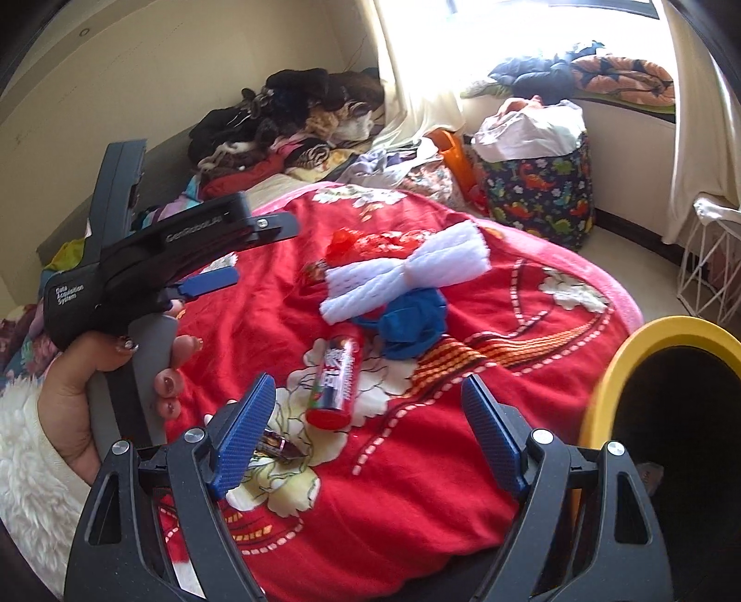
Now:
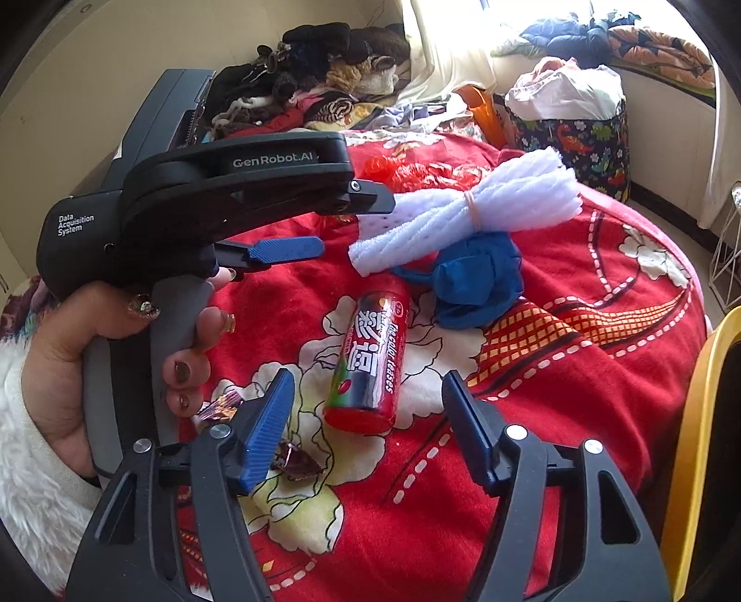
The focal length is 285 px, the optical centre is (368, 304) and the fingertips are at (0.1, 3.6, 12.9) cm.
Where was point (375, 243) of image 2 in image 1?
[338, 301]
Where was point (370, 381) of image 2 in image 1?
[334, 393]
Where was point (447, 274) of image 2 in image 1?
[388, 322]
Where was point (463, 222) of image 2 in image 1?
[400, 283]
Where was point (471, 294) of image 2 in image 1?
[405, 335]
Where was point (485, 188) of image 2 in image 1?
[417, 257]
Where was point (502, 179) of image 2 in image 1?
[430, 250]
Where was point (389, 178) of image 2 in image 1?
[350, 249]
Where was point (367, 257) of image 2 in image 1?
[333, 311]
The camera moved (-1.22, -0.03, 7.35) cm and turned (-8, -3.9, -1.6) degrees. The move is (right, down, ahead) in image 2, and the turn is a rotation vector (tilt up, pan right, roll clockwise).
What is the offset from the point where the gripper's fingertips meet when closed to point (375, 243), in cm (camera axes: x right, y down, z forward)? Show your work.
Same point in image 1: (338, 301)
Lens distortion: too large to triangulate
Estimated depth ≈ 16.7 cm
Right of the camera = (x - centre x) * depth / focal length = (375 - 368) * 16.7 / 285 = 0.4 cm
Down from the camera = (y - centre y) * depth / focal length = (243 - 304) * 16.7 / 285 = -3.6 cm
From the fingertips = (right, down, depth) - fingertips = (0.4, -3.6, 16.7) - (0.1, 3.6, 12.9) = (0.3, -7.2, 3.8) cm
Between the fingers? no
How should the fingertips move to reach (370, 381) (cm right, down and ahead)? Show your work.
Same point in image 1: (334, 393)
Lens distortion: too large to triangulate
Estimated depth ≈ 12.1 cm
Right of the camera = (x - centre x) * depth / focal length = (370 - 368) * 12.1 / 285 = 0.1 cm
Down from the camera = (y - centre y) * depth / focal length = (381 - 304) * 12.1 / 285 = 3.3 cm
From the fingertips = (right, down, depth) - fingertips = (0.1, 3.3, 12.1) - (0.1, 3.6, 12.9) = (0.0, -0.3, -0.8) cm
Between the fingers? yes
